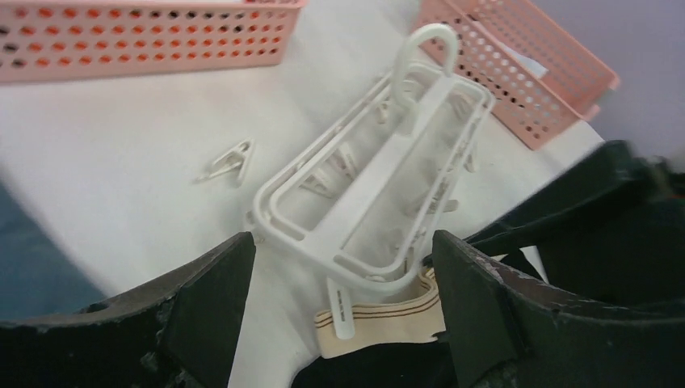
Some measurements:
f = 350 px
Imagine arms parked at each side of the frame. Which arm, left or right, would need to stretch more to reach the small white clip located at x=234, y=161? Right.
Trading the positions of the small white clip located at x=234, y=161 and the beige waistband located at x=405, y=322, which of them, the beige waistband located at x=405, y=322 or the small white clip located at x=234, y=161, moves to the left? The beige waistband.
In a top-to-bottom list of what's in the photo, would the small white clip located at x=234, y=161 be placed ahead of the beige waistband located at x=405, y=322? Yes.
